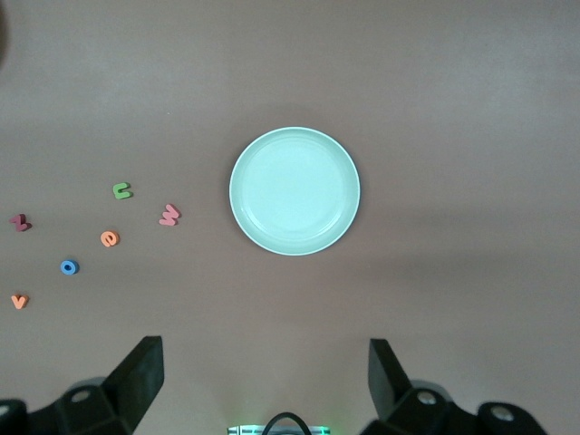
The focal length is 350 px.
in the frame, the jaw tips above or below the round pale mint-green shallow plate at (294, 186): Below
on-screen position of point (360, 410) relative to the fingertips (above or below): Below
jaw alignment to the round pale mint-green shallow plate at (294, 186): Right 19 millimetres, up 65 millimetres
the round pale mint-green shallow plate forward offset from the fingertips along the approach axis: 399 millimetres
